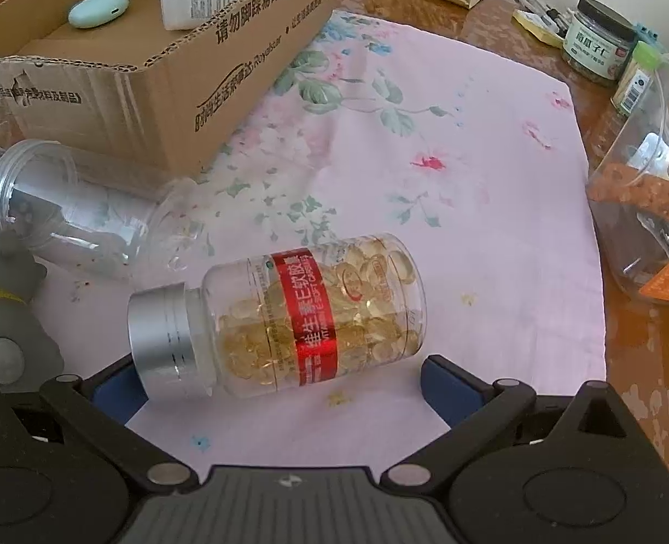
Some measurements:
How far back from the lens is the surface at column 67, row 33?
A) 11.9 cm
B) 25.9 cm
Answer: B
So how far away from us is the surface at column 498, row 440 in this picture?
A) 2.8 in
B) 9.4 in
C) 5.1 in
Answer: A
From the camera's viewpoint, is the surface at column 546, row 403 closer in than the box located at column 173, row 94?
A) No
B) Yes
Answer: B
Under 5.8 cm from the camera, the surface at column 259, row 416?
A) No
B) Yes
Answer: A
